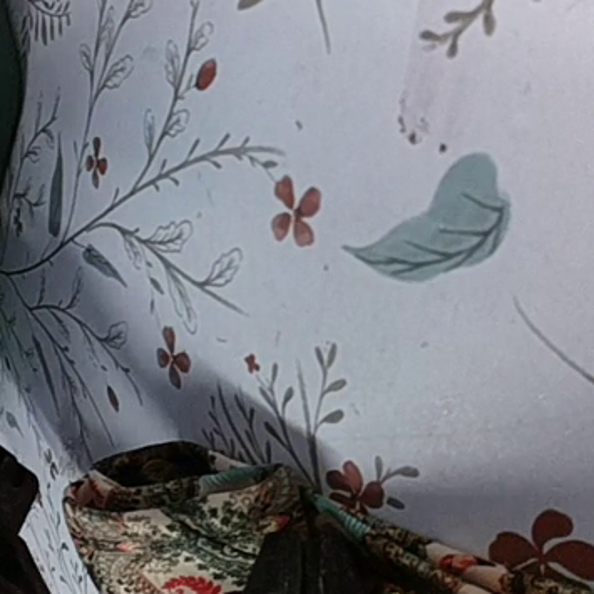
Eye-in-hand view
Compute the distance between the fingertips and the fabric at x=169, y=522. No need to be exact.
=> Around 1 inch to the fabric at x=169, y=522.
